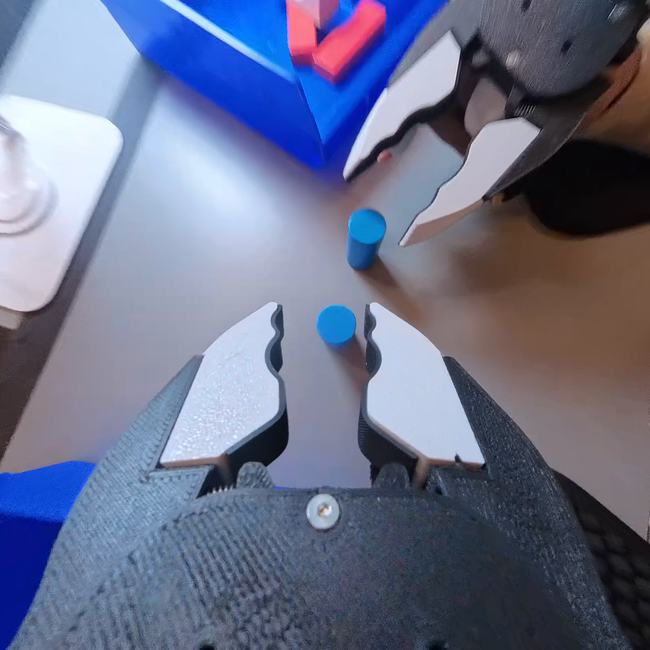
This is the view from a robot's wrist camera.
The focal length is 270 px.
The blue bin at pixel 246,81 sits 8.8 inches from the camera.
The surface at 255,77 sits 8.3 inches from the camera.
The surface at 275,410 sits 2.9 inches from the camera.
